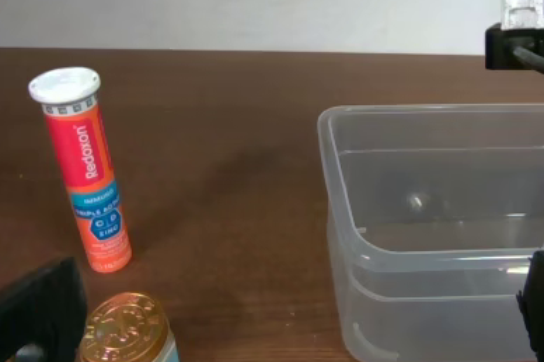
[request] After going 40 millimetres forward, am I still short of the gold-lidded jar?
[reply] yes
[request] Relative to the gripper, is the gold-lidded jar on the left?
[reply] yes
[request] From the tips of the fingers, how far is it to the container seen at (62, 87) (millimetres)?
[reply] approximately 198 millimetres
